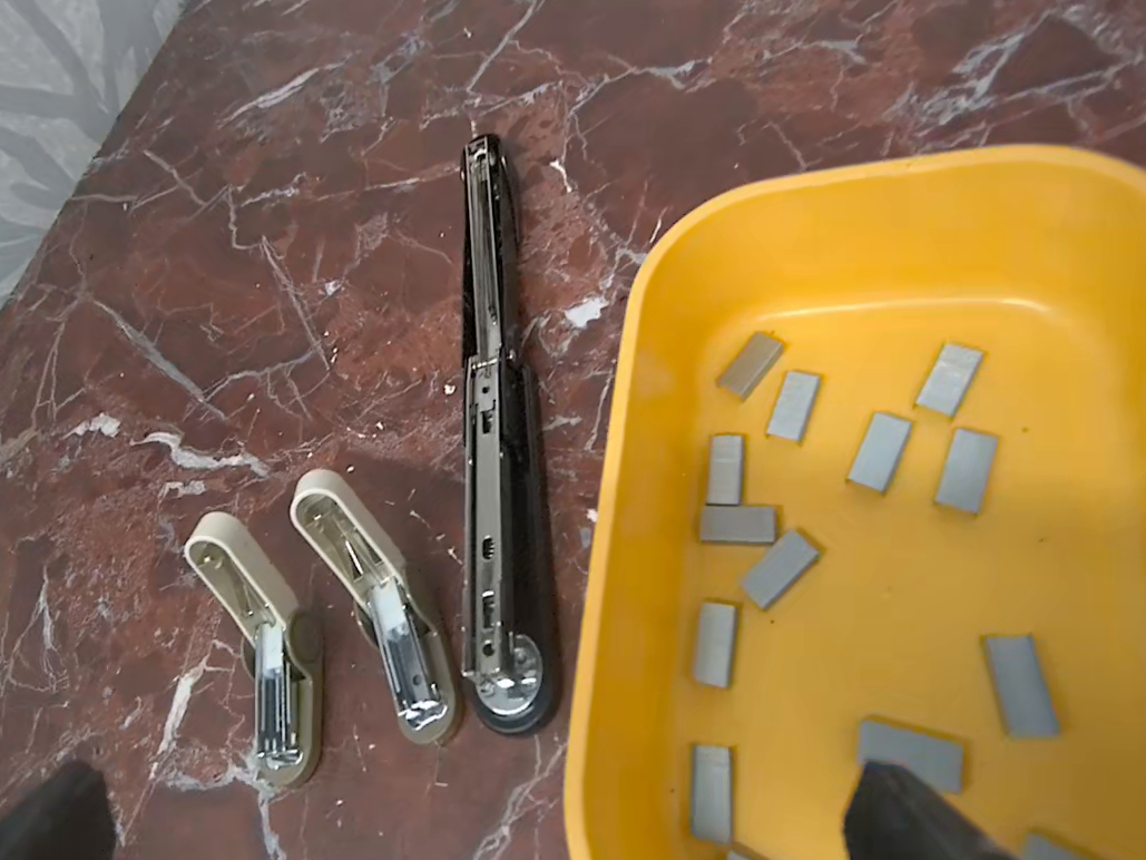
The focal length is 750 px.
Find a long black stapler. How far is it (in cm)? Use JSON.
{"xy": [500, 458], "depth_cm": 31.9}
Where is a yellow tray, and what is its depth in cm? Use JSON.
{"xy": [597, 575], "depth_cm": 23.6}
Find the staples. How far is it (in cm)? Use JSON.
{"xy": [879, 452], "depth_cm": 27.2}
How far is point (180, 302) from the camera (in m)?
0.53
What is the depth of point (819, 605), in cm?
26.1
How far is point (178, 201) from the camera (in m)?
0.60
